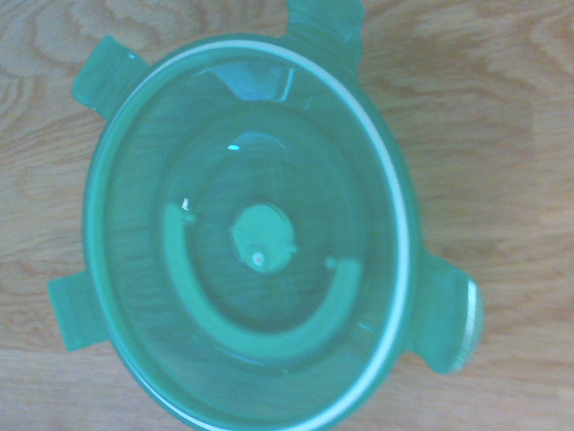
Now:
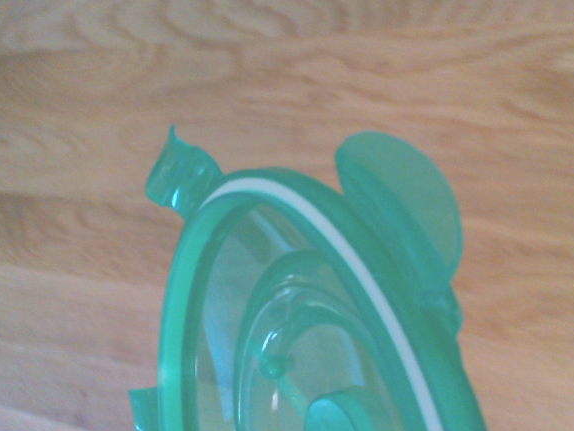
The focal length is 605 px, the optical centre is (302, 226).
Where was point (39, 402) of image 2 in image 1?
out of view
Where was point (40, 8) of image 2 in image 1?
out of view
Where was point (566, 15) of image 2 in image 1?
out of view
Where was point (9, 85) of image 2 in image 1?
out of view
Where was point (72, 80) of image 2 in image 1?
out of view
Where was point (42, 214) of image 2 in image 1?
out of view
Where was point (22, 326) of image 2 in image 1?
out of view
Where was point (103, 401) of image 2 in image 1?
out of view
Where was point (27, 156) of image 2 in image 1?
out of view
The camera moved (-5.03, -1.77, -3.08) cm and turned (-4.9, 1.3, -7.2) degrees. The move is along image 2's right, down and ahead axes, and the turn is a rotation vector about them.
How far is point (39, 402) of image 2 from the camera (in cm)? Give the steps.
Same point in image 1: out of view, so can't triangulate
Depth by eye ≈ 40.6 cm
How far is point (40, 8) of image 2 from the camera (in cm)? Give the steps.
Same point in image 1: out of view, so can't triangulate
Depth by eye ≈ 39.6 cm
